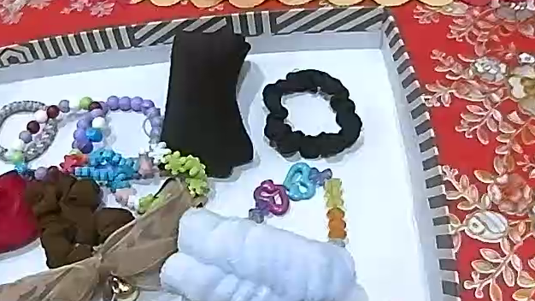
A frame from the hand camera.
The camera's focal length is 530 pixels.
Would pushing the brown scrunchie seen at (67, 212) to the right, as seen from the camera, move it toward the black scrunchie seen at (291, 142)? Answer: Yes.
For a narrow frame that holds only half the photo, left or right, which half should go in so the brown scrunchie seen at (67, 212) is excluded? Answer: Right.
